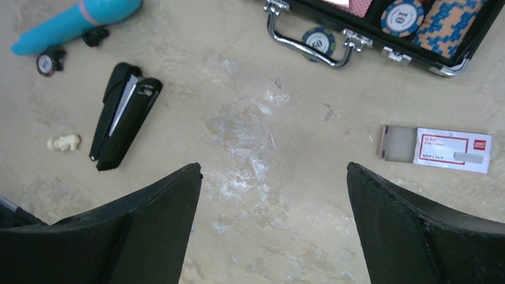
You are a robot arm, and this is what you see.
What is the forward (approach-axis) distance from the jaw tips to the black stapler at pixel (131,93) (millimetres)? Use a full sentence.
Moving straight along its axis, the tool tip reaches the level of the black stapler at pixel (131,93) after 203mm.
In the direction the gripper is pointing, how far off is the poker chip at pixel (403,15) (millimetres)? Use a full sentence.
Ignoring sideways offset, the poker chip at pixel (403,15) is ahead of the fingertips along the tool axis by 190mm.
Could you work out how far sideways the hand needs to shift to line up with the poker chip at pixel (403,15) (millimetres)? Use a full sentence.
Lining my fingers up with the poker chip at pixel (403,15) takes a sideways move of 130mm right.
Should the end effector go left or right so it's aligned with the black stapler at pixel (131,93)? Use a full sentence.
Relative to my fingers, the black stapler at pixel (131,93) is on my left.
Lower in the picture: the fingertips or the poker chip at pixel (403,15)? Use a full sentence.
The fingertips are lower in the picture.
